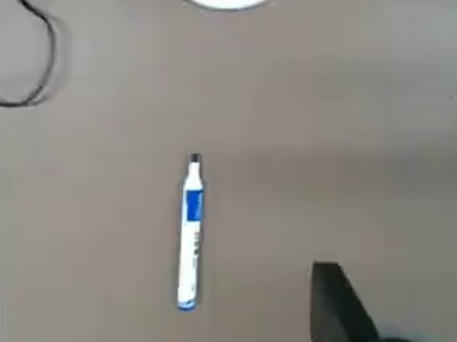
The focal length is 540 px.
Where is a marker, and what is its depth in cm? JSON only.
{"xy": [192, 190], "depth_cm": 47.0}
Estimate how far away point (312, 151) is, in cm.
47.1
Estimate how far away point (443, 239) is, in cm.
46.9
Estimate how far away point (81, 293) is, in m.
0.486
